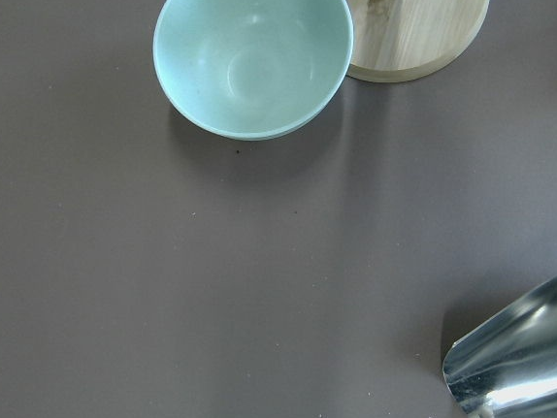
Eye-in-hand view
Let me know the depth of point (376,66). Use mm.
Approximately 334 millimetres.
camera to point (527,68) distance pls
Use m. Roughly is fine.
Approximately 0.33 metres.
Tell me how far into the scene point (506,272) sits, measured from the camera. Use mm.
315 millimetres or so.
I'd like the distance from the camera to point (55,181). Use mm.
Depth: 363 millimetres.
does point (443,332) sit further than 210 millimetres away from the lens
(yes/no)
yes
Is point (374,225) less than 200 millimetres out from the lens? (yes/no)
no
